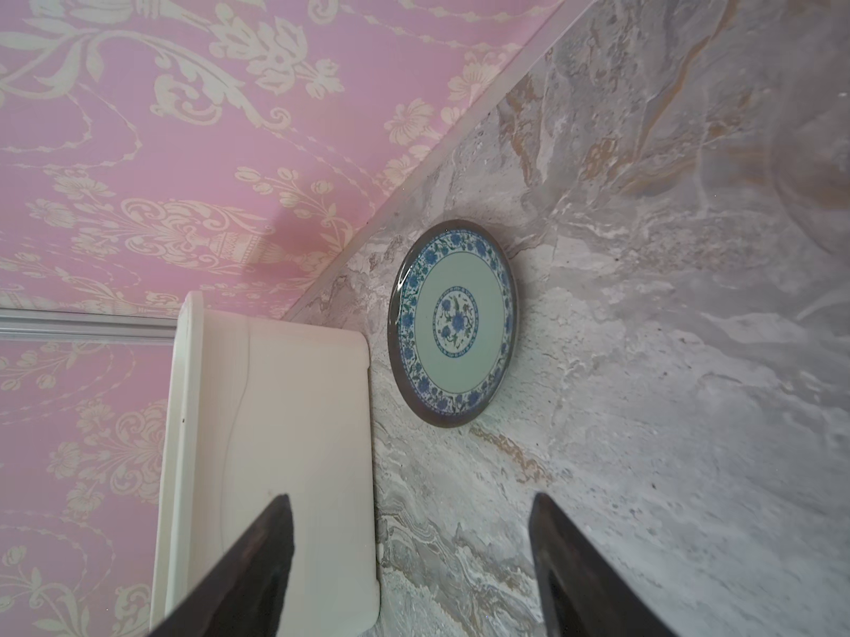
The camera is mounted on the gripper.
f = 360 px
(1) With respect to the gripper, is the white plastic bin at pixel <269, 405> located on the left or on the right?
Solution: left
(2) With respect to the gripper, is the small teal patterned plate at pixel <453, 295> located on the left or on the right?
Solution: right
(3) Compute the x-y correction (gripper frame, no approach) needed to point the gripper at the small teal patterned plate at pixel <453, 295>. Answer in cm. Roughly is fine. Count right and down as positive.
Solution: (4, 3)
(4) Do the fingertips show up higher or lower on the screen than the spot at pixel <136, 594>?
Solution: higher
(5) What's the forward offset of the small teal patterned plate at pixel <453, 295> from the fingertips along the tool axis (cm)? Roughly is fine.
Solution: 21
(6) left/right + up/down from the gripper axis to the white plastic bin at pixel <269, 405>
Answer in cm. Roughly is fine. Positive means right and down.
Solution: (-12, 12)
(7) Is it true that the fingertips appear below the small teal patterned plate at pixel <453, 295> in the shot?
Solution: yes
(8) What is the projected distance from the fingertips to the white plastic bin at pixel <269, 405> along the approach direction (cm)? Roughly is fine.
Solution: 19
